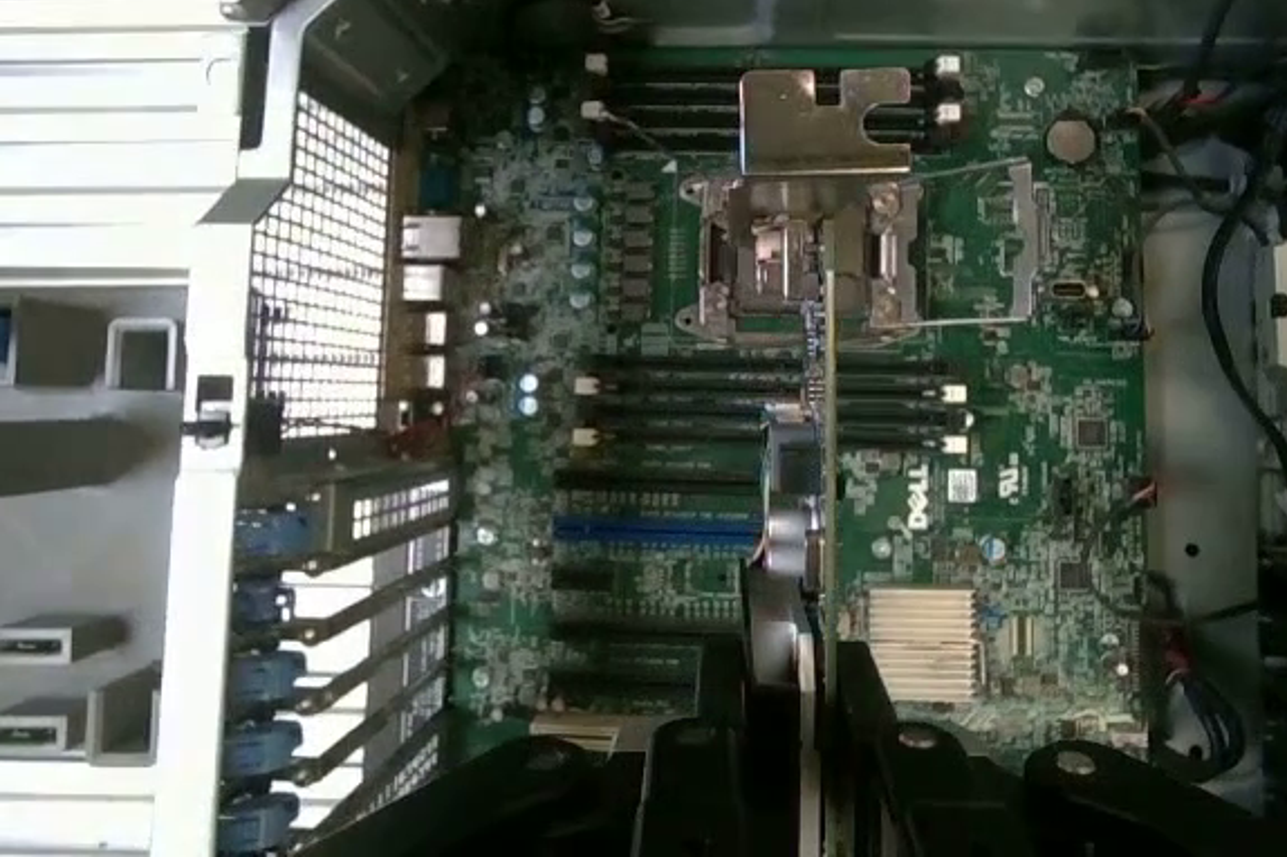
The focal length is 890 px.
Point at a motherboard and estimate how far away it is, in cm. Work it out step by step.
Pixel: (624, 306)
Opposite edges: (453, 409), (1142, 403)
Span in pixels = √((1142 − 453)² + (409 − 403)²) = 689 px
Actual span ≈ 28.8 cm
Depth = focal length × actual span / span in pixels = 890 × 28.8 / 689 = 37.2 cm
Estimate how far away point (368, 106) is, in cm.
31.4
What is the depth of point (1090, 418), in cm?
36.4
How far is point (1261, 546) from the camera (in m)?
0.356
